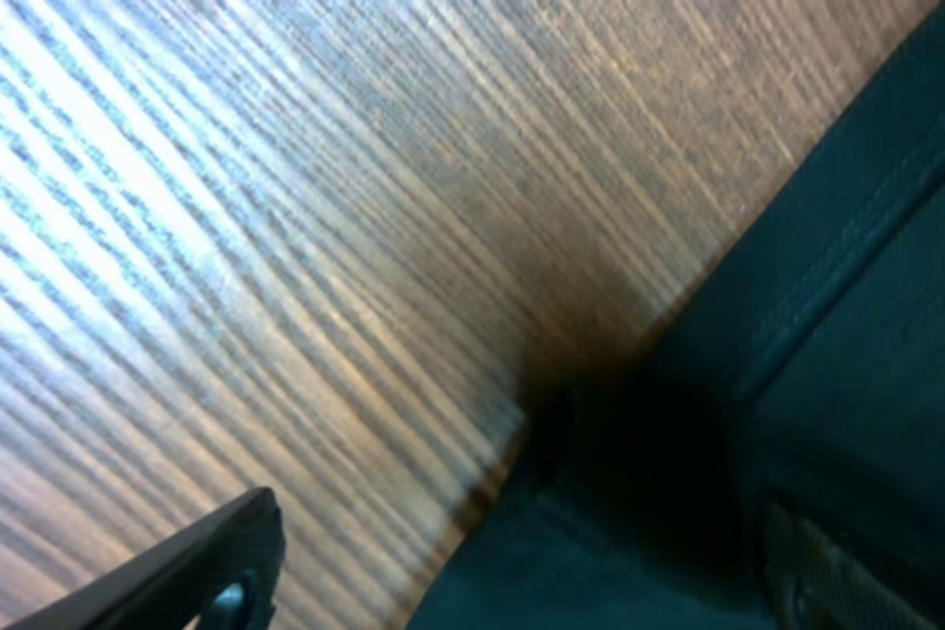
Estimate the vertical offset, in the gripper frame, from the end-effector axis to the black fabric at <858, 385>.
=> up: 0.3 in
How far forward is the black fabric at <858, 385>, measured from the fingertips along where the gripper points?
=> approx. 1.1 in
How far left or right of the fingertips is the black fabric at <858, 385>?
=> right: 2.7 in
